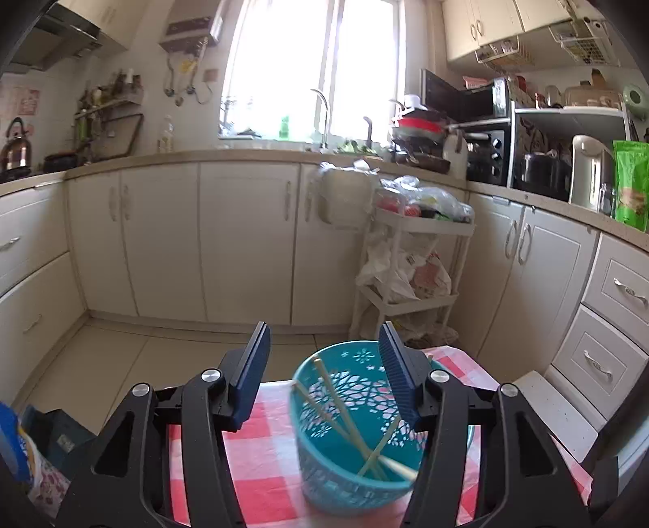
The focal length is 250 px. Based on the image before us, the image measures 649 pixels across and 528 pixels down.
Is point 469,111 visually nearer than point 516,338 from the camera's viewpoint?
No

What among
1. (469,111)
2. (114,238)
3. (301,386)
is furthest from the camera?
(469,111)

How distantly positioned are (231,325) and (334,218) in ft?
2.161

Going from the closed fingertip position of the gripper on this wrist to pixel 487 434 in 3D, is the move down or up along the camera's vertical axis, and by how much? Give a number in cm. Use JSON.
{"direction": "down", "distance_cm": 2.1}

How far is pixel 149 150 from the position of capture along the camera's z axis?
109.9cm

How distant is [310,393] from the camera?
0.172 meters

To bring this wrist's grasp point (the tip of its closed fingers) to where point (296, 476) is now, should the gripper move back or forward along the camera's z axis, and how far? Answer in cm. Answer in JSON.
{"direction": "forward", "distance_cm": 6.8}

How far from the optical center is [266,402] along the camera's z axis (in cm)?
29.9

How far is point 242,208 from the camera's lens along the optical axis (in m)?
0.866

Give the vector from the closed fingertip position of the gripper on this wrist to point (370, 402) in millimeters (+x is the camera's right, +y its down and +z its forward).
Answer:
(45, 93, 72)

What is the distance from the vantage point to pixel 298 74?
3.999ft

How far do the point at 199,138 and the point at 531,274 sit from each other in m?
1.705

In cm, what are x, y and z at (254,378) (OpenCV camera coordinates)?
(-2.6, 4.4, 8.6)

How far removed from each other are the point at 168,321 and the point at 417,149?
144.0 centimetres

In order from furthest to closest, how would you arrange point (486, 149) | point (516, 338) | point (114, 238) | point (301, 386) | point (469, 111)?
point (469, 111)
point (486, 149)
point (114, 238)
point (516, 338)
point (301, 386)

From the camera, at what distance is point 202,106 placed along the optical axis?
3.661ft

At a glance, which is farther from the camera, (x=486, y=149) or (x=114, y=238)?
(x=486, y=149)

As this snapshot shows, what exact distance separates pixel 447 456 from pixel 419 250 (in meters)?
0.786

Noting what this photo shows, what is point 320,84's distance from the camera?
1.262m

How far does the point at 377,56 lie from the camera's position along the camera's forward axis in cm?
123.5

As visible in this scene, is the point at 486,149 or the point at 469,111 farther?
the point at 469,111

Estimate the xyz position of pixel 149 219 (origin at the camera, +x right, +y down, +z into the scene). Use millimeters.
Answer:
(-686, -175, 808)

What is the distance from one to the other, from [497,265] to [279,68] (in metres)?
1.591

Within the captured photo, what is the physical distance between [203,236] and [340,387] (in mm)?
853

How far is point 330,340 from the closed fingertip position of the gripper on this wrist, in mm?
1028

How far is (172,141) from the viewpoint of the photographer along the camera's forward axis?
1129mm

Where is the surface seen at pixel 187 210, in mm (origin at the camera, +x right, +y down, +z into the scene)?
(-512, -201, 829)
